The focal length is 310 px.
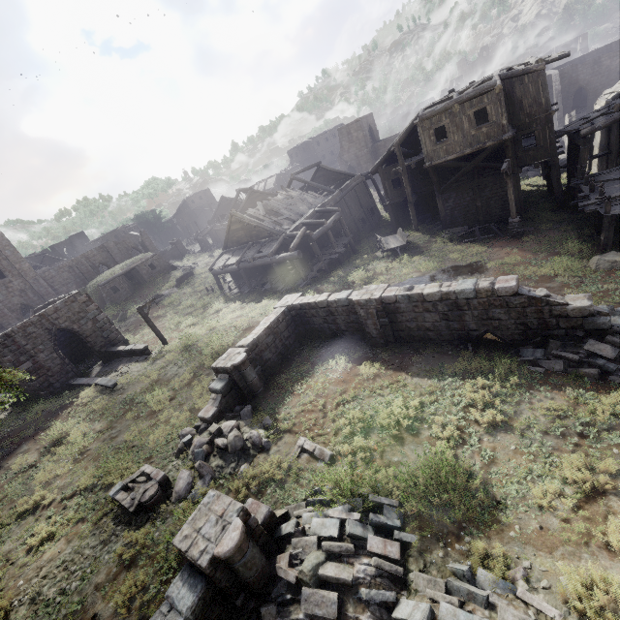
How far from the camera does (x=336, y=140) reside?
215 ft

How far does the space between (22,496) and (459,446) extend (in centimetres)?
1685

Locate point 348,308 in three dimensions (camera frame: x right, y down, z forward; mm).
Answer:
(1772, -67, 14352)

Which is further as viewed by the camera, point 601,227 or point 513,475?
point 601,227

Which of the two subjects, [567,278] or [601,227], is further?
[601,227]

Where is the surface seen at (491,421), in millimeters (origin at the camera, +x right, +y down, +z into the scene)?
(5150, 3172, 8789)

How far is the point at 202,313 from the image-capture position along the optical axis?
2731 cm

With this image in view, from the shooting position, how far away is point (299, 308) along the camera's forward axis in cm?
1598

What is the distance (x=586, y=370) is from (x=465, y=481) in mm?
5268

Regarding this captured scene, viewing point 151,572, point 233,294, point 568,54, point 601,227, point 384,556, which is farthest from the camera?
point 233,294

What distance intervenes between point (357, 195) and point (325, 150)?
1507 inches

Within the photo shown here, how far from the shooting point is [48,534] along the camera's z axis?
10273 millimetres

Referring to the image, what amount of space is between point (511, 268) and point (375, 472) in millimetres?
13567

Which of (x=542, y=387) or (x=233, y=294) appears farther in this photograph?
(x=233, y=294)

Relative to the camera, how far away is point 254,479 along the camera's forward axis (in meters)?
9.74

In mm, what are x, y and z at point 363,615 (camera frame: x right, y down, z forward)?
(1018, 5785, 5867)

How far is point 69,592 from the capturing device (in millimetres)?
8367

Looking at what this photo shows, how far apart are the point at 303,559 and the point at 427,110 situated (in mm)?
23815

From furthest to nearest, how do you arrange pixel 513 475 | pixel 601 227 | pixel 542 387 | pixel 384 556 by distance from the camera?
pixel 601 227
pixel 542 387
pixel 513 475
pixel 384 556

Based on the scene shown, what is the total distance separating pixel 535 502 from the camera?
21.8ft

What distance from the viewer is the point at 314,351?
15297mm

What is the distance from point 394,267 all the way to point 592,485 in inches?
654

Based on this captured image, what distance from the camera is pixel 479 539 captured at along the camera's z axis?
6516 millimetres
